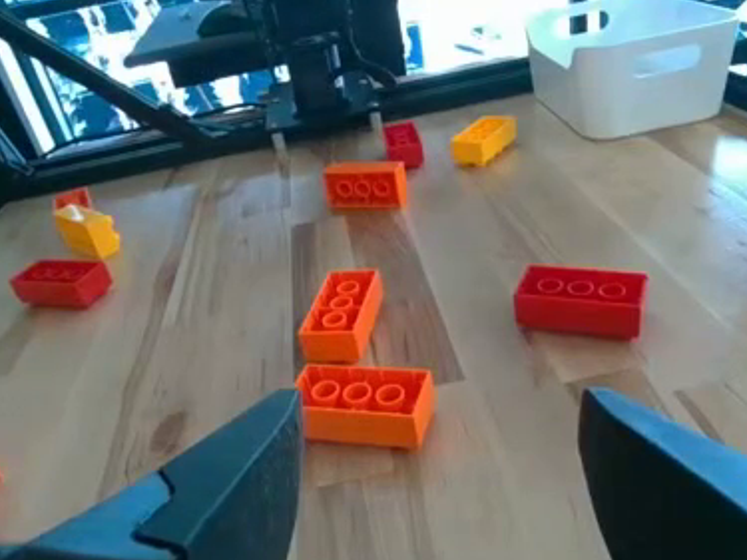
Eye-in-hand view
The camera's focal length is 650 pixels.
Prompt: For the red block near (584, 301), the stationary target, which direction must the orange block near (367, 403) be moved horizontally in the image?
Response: Right

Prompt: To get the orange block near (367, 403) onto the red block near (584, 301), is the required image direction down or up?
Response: Up

